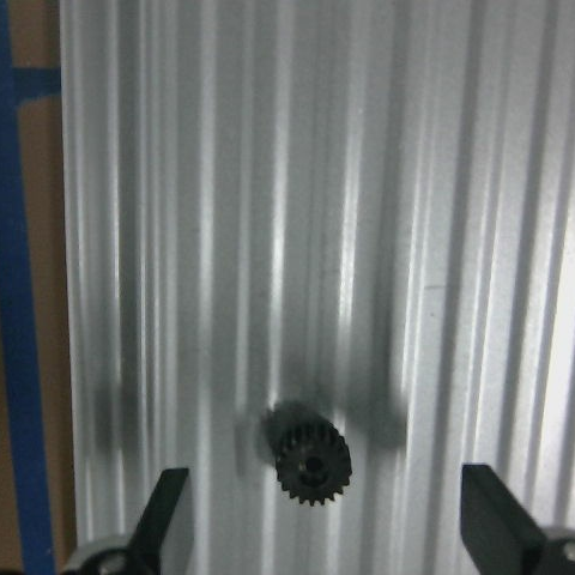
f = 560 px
How far away from the viewer does the gear sit?
A: 16 cm
B: 10 cm
A
